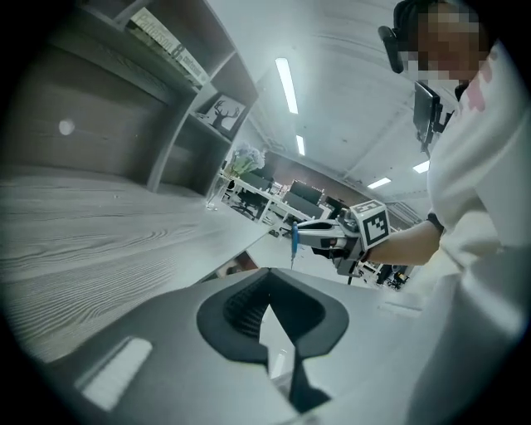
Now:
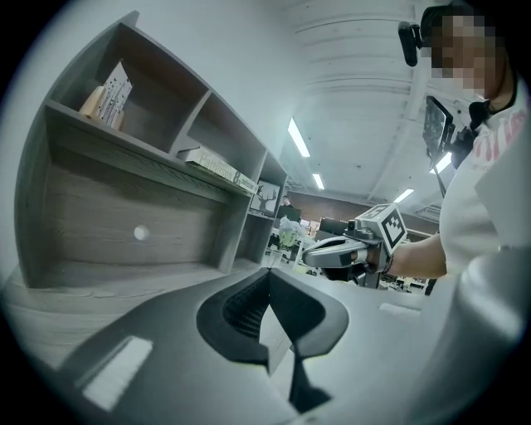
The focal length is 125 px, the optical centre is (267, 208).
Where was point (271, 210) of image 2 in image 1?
[228, 128]
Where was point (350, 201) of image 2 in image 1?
[326, 174]
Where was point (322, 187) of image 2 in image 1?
[302, 153]
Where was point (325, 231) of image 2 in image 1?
[295, 194]
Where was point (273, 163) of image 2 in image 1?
[243, 75]
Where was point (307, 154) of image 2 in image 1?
[295, 110]
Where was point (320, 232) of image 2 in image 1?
[290, 194]
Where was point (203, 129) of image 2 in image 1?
out of view
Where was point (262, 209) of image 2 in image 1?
[217, 125]
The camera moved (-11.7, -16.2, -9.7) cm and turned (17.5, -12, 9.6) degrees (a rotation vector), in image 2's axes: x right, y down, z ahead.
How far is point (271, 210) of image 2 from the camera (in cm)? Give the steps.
In image 1: (228, 128)
Lens distortion: too large to triangulate
Depth ≈ 64.8 cm
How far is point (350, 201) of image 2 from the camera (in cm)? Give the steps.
In image 1: (326, 174)
Lens distortion: too large to triangulate
Depth ≈ 451.1 cm
